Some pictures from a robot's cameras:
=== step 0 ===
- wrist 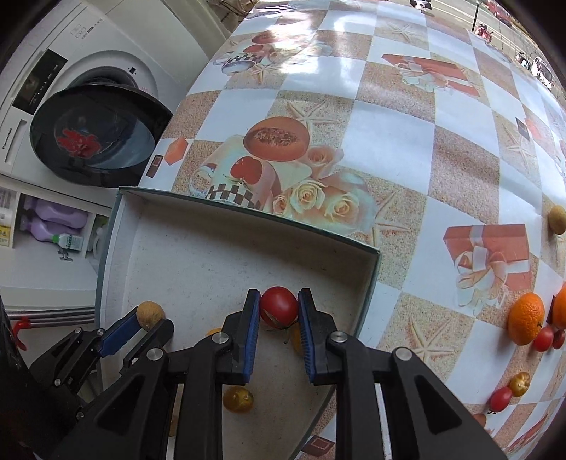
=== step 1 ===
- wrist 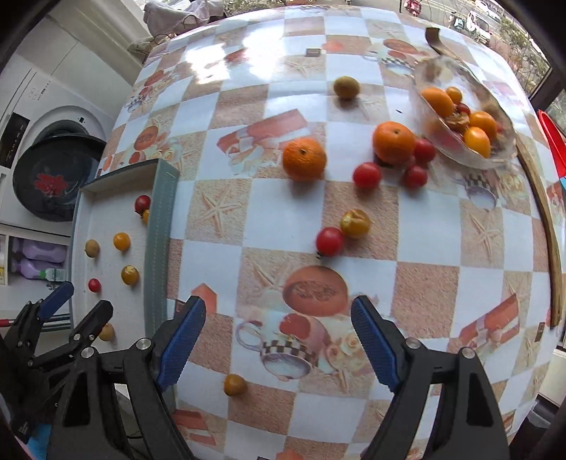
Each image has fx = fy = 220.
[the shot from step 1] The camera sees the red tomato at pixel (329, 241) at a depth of 16 cm.
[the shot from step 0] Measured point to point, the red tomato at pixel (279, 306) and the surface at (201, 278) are 7 cm apart.
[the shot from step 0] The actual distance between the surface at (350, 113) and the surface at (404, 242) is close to 10 cm.
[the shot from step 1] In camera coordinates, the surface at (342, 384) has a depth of 15 cm.
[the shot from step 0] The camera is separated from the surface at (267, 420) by 12 cm.
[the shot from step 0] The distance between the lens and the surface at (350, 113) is 14 cm.
